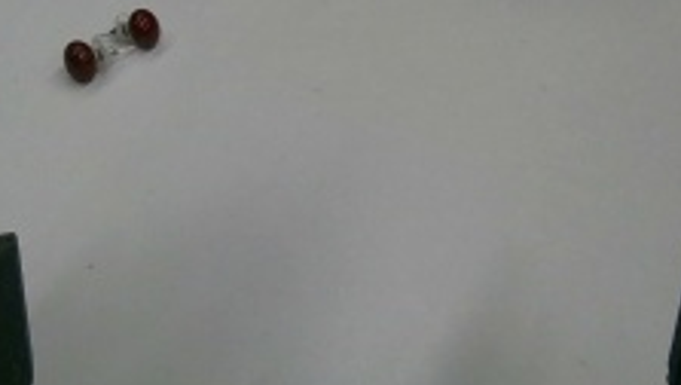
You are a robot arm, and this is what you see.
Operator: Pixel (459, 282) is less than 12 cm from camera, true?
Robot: No
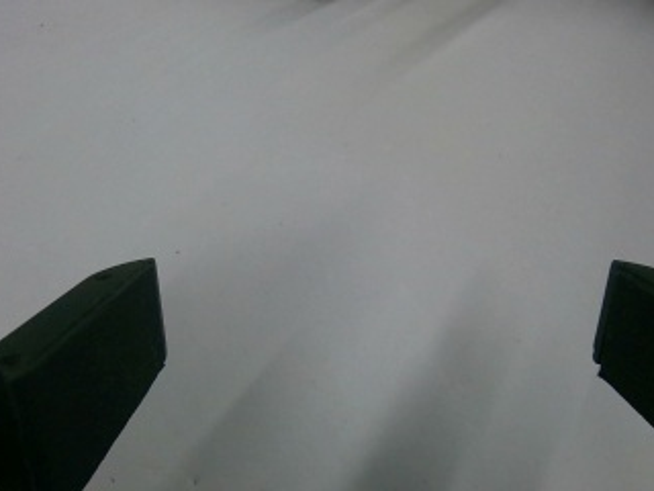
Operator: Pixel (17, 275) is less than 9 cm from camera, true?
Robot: No
